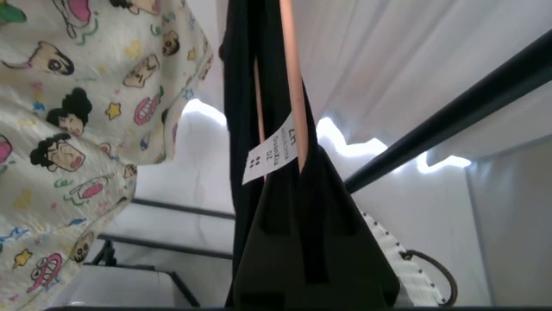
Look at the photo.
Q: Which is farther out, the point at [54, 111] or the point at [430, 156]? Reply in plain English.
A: The point at [430, 156] is farther.
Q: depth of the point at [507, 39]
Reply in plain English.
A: It's 685 mm away.
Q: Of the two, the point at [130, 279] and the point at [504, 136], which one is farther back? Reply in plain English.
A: The point at [504, 136], by depth.
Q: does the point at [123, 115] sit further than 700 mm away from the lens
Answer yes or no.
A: No
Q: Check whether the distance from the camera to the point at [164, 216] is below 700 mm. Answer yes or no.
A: No
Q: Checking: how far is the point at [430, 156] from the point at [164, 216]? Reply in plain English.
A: I get 1219 mm.
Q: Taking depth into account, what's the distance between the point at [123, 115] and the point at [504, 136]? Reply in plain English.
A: Close to 1331 mm.
